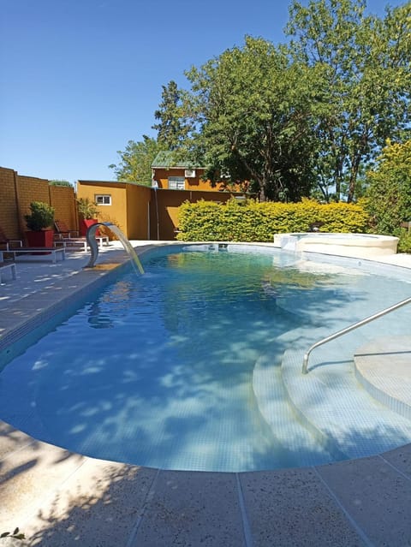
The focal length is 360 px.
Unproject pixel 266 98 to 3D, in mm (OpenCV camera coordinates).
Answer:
(3062, -8735, 18219)

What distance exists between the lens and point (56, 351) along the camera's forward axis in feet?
16.1

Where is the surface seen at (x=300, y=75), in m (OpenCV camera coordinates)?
(4.99, -10.43, 19.22)

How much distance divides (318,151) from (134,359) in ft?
71.2

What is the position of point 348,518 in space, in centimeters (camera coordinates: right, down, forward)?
(67, 115, 171)

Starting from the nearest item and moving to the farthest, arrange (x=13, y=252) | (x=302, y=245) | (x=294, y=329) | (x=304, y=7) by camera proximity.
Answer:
(x=294, y=329) < (x=13, y=252) < (x=302, y=245) < (x=304, y=7)

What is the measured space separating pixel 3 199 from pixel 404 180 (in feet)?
48.3

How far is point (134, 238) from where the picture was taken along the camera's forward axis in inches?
792

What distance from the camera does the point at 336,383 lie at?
11.6ft

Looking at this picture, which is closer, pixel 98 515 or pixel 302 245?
pixel 98 515

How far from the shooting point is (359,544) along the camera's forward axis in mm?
1569

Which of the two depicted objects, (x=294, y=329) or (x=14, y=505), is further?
(x=294, y=329)

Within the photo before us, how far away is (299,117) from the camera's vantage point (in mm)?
19750

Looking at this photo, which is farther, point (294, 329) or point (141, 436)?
point (294, 329)

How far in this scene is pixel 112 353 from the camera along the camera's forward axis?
4.81m

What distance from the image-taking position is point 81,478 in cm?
203

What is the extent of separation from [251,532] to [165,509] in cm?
42

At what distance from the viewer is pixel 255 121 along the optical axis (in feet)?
62.4

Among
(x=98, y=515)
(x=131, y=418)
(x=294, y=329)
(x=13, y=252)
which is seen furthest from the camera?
(x=13, y=252)

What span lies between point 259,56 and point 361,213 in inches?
389

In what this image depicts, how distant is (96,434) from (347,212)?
17497mm

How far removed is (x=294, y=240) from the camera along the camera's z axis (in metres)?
15.9

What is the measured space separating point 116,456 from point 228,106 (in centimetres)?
1913
